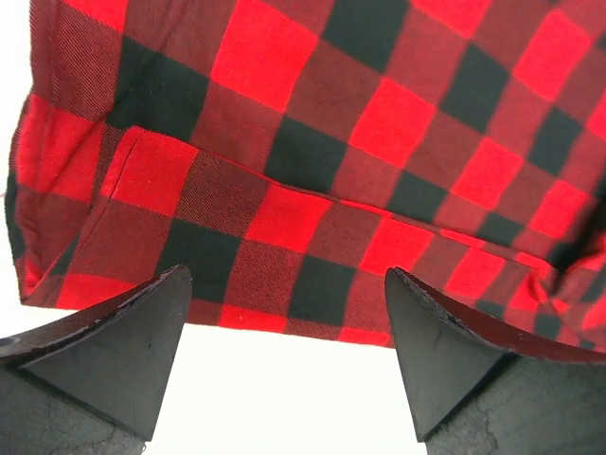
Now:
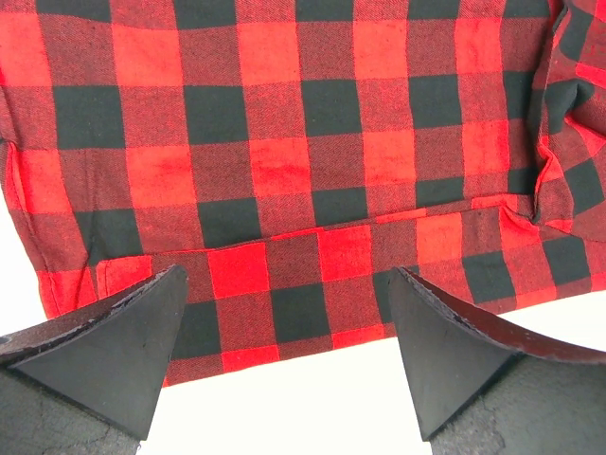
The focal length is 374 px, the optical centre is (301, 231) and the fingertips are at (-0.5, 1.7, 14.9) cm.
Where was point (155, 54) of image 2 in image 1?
out of view
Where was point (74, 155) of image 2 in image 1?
out of view
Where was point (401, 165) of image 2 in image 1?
[491, 188]
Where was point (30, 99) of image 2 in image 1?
out of view
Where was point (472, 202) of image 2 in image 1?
[517, 254]
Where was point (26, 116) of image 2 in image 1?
out of view
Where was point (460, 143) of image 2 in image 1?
[543, 195]
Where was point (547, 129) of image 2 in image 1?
out of view
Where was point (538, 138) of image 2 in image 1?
[605, 227]
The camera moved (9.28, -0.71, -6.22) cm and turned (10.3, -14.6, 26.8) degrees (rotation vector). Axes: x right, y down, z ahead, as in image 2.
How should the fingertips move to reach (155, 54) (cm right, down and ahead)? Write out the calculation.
Same point in image 1: out of view, so can't triangulate
Estimated depth ≈ 24.2 cm
Right of the camera ≈ -9.5 cm
Down from the camera ≈ -11.6 cm
Offset = (right, down, depth) − fingertips = (-9.5, -11.6, 24.2) − (-0.5, 1.7, 14.9) = (-9.0, -13.3, 9.3) cm
Between the fingers? no
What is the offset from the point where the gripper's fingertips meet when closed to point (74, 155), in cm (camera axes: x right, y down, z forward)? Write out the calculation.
Same point in image 1: out of view, so can't triangulate
Estimated depth ≈ 23.4 cm
Right of the camera ≈ -14.4 cm
Down from the camera ≈ -4.8 cm
Offset = (right, down, depth) − fingertips = (-14.4, -4.8, 23.4) − (-0.5, 1.7, 14.9) = (-13.9, -6.5, 8.5) cm
Between the fingers? no
